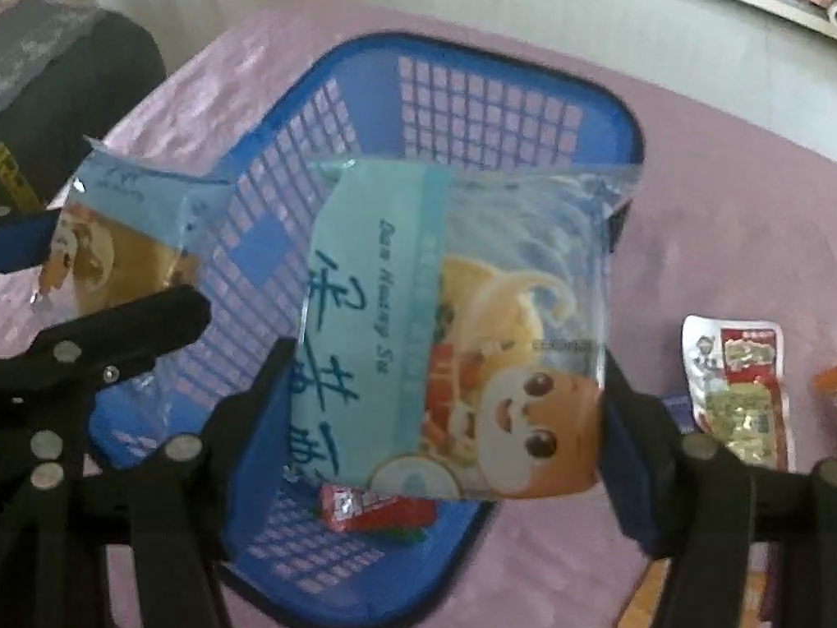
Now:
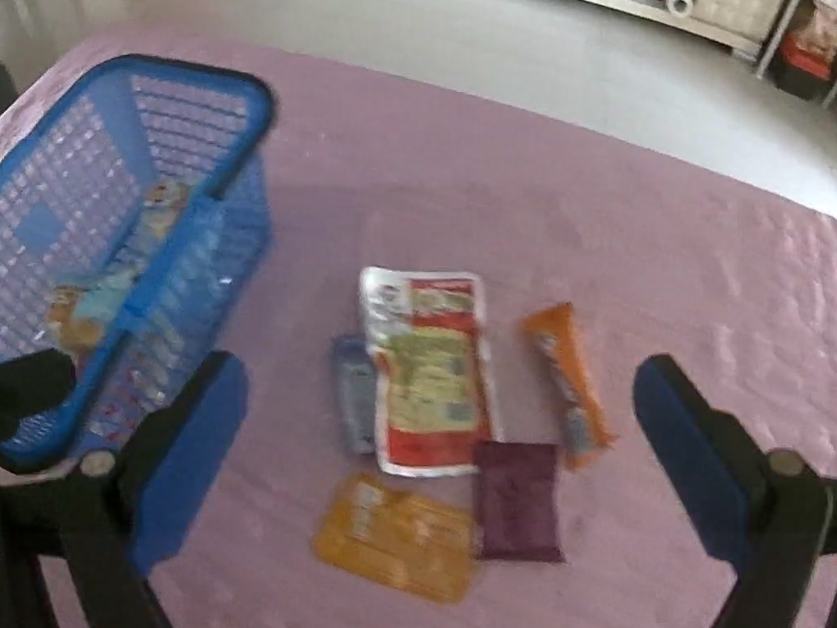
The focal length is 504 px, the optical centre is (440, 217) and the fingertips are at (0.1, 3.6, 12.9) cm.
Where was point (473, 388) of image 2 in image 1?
[775, 446]
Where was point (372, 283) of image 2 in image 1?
[691, 335]
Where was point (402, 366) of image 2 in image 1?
[719, 426]
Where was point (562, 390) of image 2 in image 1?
out of view
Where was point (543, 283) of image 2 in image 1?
[826, 332]
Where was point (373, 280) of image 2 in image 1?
[692, 331]
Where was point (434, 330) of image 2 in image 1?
[744, 386]
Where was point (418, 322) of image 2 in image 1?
[731, 377]
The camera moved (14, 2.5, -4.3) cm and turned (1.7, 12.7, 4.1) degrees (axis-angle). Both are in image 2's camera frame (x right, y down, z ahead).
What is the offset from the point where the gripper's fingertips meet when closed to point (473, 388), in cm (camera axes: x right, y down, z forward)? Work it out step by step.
In image 1: (775, 446)
Lens distortion: too large to triangulate
Depth by eye ≈ 31.9 cm
Right of the camera ≈ 2.2 cm
Down from the camera ≈ 11.3 cm
From the fingertips = (right, down, depth) − fingertips = (2.2, 11.3, 31.9) − (0.1, 3.6, 12.9) = (2.1, 7.7, 19.0) cm
Would the fingertips close on that exact spot? no
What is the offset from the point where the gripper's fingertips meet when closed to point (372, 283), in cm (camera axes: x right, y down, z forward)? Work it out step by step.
In image 1: (691, 335)
Lens distortion: too large to triangulate
Depth by eye ≈ 34.0 cm
Right of the camera = (x − centre x) × depth ÷ focal length = (372 − 440) × 34.0 ÷ 504 = -4.6 cm
Down from the camera = (y − centre y) × depth ÷ focal length = (283 − 217) × 34.0 ÷ 504 = 4.5 cm
From the fingertips = (right, down, depth) − fingertips = (-4.6, 4.5, 34.0) − (0.1, 3.6, 12.9) = (-4.7, 0.9, 21.1) cm
Would the fingertips close on that exact spot? no
